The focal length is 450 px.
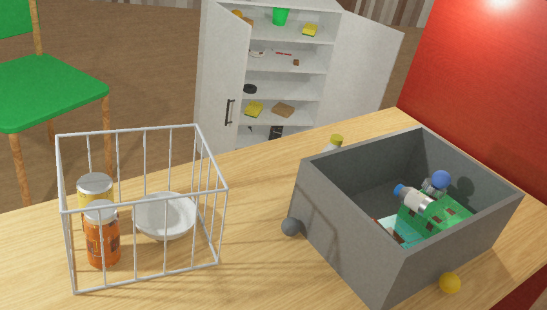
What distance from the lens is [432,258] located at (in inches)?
33.84

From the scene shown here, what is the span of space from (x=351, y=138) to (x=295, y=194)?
446mm

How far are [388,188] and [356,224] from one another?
0.377 metres

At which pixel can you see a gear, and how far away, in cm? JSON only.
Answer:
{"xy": [433, 189], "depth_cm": 104.6}

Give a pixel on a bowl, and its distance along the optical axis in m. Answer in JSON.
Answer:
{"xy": [155, 216], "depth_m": 0.979}

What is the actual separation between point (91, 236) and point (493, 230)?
2.750 ft

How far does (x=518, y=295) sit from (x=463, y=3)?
3.005 ft

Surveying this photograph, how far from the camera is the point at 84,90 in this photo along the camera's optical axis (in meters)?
1.712

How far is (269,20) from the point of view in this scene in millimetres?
2206

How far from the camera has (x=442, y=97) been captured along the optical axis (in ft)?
4.817

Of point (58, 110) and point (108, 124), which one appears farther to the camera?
point (108, 124)

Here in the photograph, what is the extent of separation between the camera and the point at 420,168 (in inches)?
46.78

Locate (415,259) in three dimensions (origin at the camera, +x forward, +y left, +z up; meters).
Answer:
(0.804, -0.254, -0.186)

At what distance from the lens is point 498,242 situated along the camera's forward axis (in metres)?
1.101

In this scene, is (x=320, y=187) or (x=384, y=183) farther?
(x=384, y=183)

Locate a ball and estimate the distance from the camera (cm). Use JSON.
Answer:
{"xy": [290, 227], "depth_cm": 97.6}

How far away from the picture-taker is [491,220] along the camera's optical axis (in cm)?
94.7

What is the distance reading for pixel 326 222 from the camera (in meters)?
0.930

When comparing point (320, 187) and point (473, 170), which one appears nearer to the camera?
point (320, 187)

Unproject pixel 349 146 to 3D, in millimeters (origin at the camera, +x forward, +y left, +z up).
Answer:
(1023, -172, 18)
